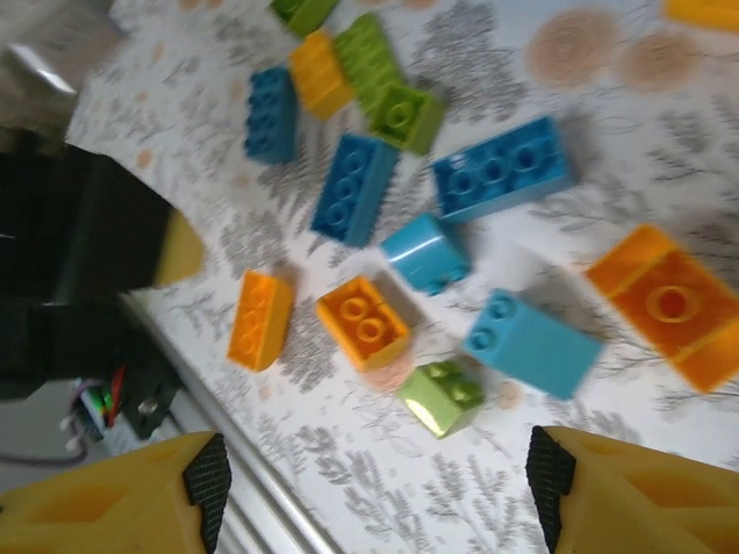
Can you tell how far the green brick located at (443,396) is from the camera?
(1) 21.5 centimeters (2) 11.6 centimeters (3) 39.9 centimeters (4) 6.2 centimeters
1
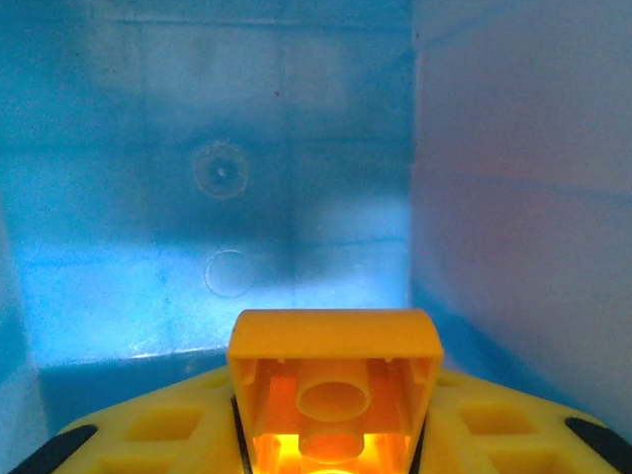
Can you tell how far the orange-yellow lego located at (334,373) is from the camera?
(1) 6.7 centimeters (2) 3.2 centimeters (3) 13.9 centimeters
1
